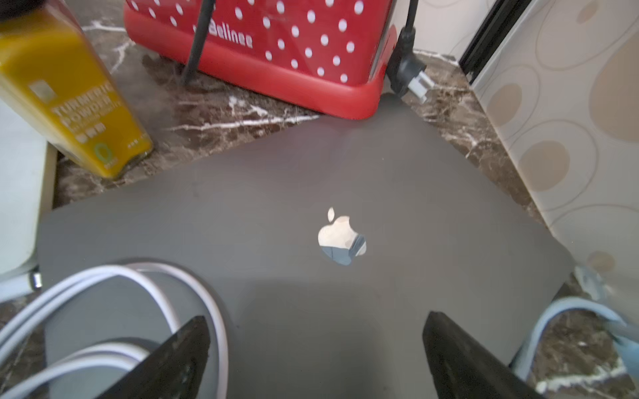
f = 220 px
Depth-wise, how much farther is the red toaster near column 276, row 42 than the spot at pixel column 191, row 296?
0.062 metres
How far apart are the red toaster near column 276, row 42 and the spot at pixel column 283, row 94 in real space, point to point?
0.041 metres
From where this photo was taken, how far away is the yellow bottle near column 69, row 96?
0.118 metres
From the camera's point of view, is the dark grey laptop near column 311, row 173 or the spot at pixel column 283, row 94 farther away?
the spot at pixel column 283, row 94
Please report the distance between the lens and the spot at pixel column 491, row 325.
0.137 metres
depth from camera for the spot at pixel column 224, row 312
0.121 metres
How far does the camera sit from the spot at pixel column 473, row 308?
0.141 metres
